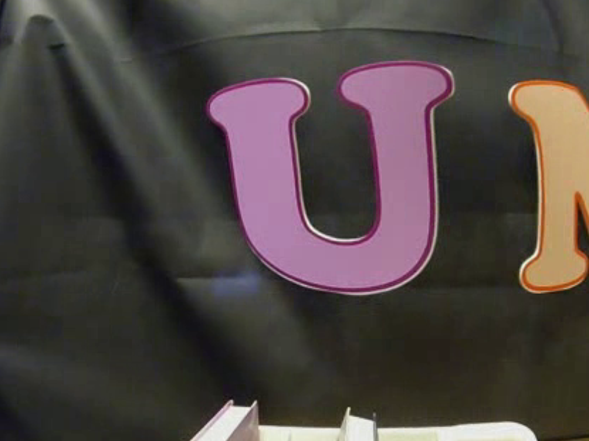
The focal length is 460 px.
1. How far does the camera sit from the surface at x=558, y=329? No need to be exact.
22in.
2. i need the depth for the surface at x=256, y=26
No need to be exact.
22in.
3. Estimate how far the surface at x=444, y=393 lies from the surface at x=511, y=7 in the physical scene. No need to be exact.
25in.
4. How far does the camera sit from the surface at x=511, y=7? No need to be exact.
21in.
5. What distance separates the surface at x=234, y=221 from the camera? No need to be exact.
23in.
